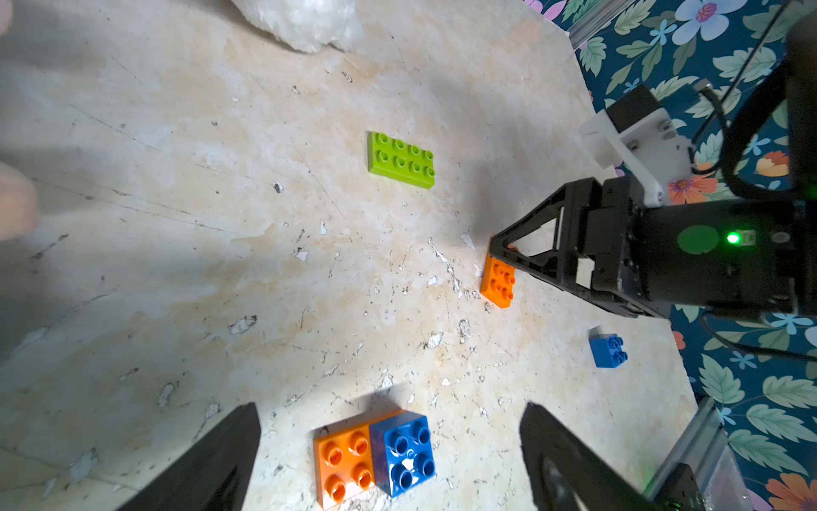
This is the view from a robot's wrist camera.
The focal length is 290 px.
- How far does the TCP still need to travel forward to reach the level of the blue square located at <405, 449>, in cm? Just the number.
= 3.7
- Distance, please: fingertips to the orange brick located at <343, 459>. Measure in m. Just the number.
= 0.096
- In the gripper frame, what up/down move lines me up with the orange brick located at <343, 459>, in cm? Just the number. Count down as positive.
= 8.4
